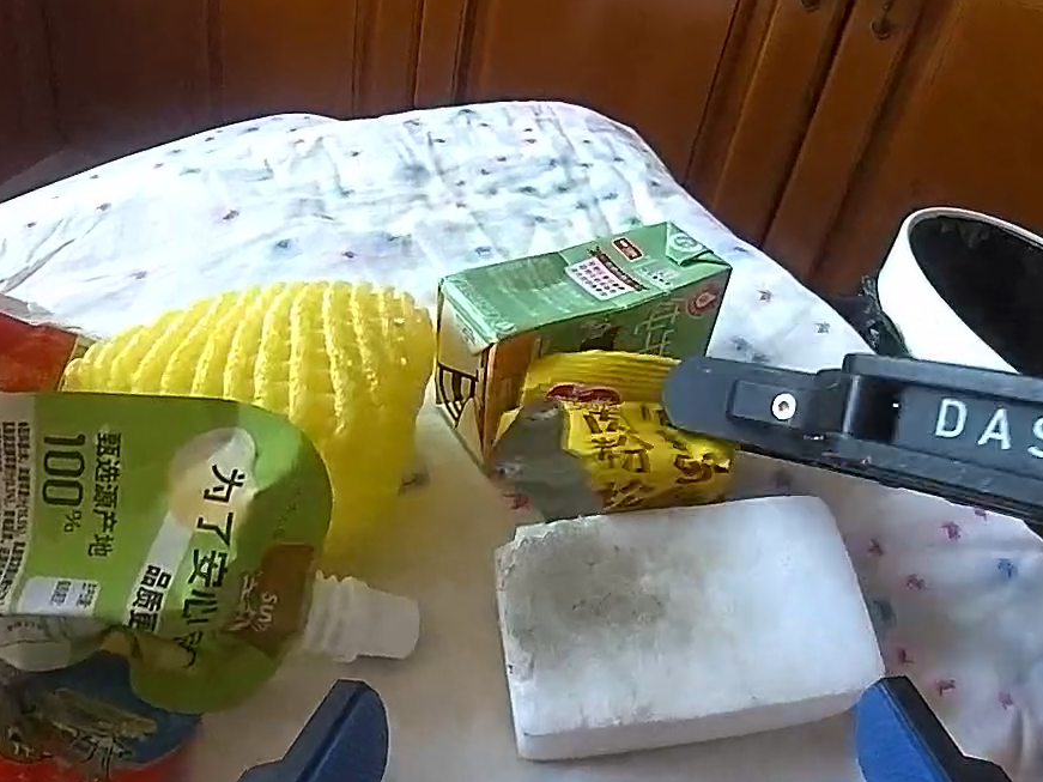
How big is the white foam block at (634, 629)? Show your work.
Real span ≈ 8.0 cm
Edges: (504, 647), (864, 600)
Span in pixels = √((864 - 504)² + (647 - 600)²) = 363 px
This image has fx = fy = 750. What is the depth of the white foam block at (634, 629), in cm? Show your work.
Distance from the camera = focal length · real span / span in pixels = 750 · 8.0 / 363 = 16.5 cm
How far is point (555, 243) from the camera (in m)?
0.304
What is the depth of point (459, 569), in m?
0.192
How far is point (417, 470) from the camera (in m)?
0.208
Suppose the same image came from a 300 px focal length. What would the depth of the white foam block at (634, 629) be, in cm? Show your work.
Distance from the camera = focal length · real span / span in pixels = 300 · 8.0 / 363 = 6.6 cm
